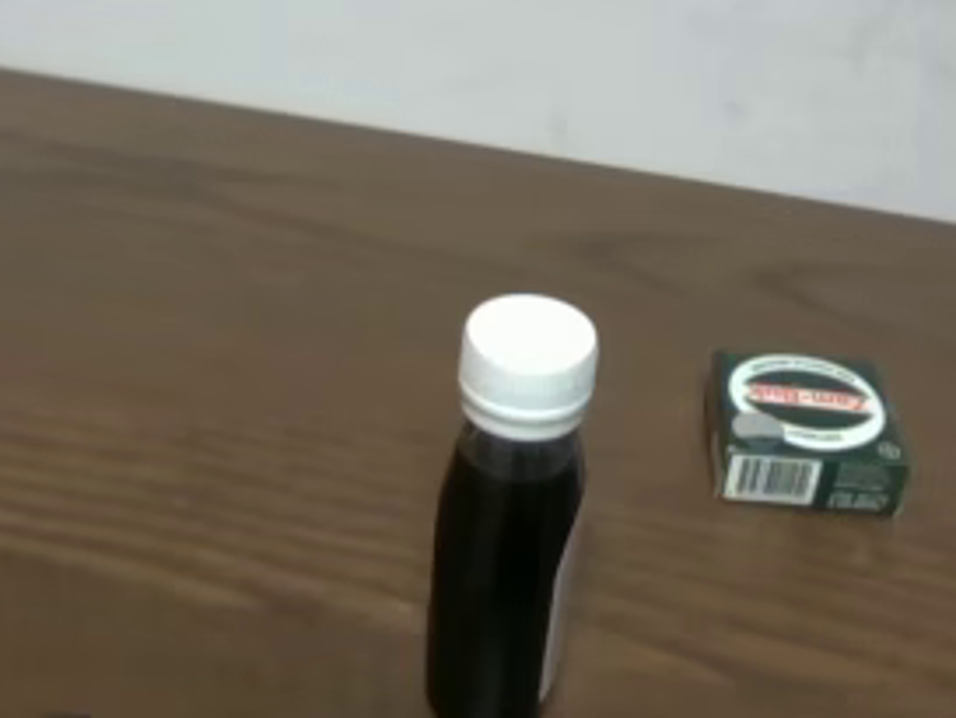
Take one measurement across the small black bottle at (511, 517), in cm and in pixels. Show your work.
Physical span ≈ 3.2 cm
Edges: (438, 508), (577, 525)
Span in the image = √((577 − 438)² + (525 − 508)²) = 140 px
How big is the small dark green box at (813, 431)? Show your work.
Physical span ≈ 6.6 cm
Edges: (709, 423), (901, 439)
Span in the image = √((901 − 709)² + (439 − 423)²) = 193 px
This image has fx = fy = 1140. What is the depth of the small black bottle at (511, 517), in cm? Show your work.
Distance from the camera = focal length × physical span ÷ span in the image = 1140 × 3.2 ÷ 140 = 26.1 cm
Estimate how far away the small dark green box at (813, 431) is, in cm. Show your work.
Distance from the camera = focal length × physical span ÷ span in the image = 1140 × 6.6 ÷ 193 = 39.0 cm
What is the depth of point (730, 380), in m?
0.401
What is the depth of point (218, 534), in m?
0.341
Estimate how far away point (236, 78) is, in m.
0.600
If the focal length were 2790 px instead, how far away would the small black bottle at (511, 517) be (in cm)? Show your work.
Distance from the camera = focal length × physical span ÷ span in the image = 2790 × 3.2 ÷ 140 = 63.8 cm
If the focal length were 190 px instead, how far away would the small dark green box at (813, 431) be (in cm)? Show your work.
Distance from the camera = focal length × physical span ÷ span in the image = 190 × 6.6 ÷ 193 = 6.5 cm
